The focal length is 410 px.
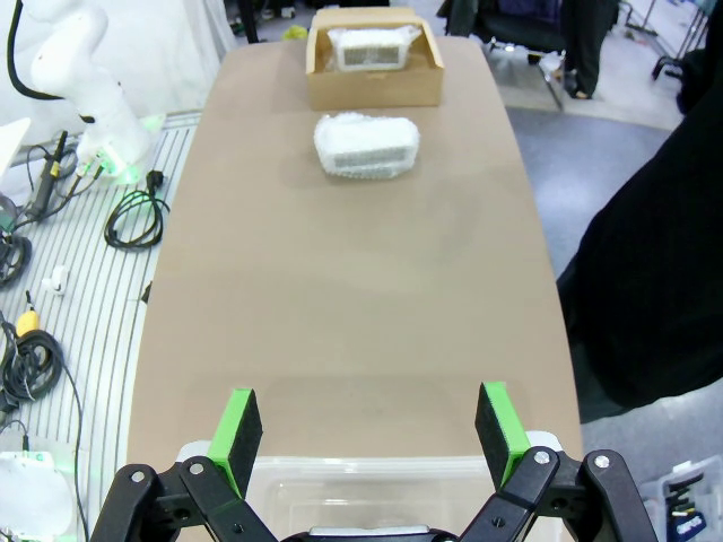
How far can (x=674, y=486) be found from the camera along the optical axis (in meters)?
1.05

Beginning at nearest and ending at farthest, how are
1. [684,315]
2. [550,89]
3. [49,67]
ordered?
[684,315] → [49,67] → [550,89]

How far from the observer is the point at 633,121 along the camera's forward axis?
2051 mm

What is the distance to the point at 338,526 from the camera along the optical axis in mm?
421

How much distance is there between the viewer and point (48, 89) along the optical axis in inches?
22.29

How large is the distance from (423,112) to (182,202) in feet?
1.51

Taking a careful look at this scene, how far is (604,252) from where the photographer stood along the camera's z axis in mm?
609

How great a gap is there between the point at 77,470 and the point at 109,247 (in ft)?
1.51

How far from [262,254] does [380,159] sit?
226mm

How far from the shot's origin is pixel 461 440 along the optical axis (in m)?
0.46

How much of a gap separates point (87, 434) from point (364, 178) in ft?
2.19

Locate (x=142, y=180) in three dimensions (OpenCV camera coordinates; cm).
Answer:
(-50.3, -22.9, 83.9)

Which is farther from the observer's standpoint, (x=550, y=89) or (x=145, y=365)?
(x=550, y=89)

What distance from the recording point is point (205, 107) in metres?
0.75

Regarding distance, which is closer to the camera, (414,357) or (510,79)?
(414,357)

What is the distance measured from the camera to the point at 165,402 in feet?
1.61

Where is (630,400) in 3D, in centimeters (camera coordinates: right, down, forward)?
(47.8, 21.4, 60.1)

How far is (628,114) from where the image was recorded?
6.828ft

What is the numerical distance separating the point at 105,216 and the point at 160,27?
123.6cm

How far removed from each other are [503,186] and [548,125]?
1.68 metres

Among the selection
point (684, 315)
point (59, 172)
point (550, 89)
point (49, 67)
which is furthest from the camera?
point (550, 89)

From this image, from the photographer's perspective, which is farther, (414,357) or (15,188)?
(15,188)

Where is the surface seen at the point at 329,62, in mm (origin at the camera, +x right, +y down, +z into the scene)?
(-68, -461, 792)
